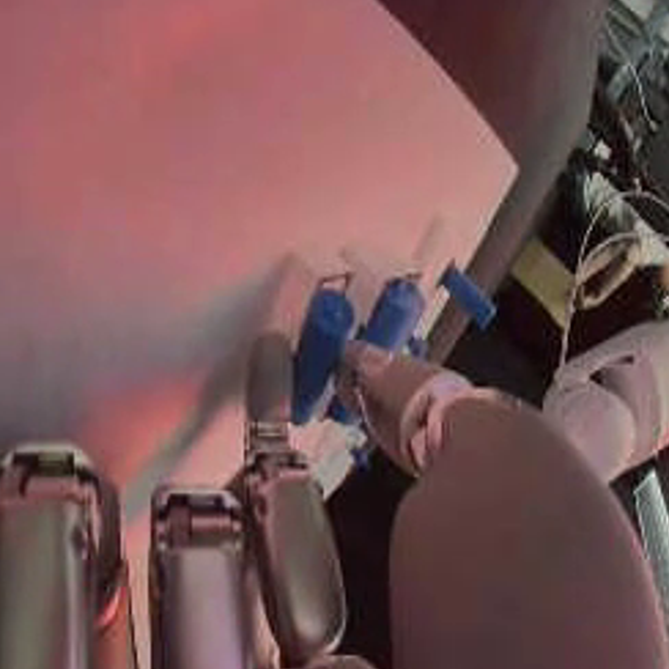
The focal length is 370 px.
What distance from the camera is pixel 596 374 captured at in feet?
1.102

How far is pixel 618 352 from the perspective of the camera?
0.338m

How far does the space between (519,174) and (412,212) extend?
223mm

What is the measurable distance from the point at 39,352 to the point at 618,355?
457 mm

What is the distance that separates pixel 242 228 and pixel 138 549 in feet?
0.364

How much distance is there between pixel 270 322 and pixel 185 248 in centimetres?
5.0

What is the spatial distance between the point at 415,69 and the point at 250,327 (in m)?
0.091

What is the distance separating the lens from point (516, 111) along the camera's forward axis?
0.744ft

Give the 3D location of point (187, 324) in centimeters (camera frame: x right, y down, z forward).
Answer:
(-4.0, -0.3, 9.8)

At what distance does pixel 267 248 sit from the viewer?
0.361 ft

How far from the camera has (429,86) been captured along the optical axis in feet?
0.428

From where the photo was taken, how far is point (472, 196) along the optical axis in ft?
0.788

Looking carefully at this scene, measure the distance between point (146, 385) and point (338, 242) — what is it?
0.080 metres

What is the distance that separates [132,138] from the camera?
0.202 feet

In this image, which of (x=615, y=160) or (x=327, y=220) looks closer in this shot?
(x=327, y=220)

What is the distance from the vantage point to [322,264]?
0.123 m

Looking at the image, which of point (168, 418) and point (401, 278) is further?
point (401, 278)

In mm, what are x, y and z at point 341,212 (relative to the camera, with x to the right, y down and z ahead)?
(2, -35, 132)

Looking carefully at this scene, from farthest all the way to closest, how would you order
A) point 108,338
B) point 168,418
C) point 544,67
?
point 544,67 > point 168,418 > point 108,338

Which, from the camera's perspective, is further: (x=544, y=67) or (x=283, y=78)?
(x=544, y=67)

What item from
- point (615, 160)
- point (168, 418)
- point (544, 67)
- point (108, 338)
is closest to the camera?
point (108, 338)

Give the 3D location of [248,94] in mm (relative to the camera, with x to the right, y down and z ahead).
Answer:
(-19, -44, 77)

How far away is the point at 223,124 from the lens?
77 mm
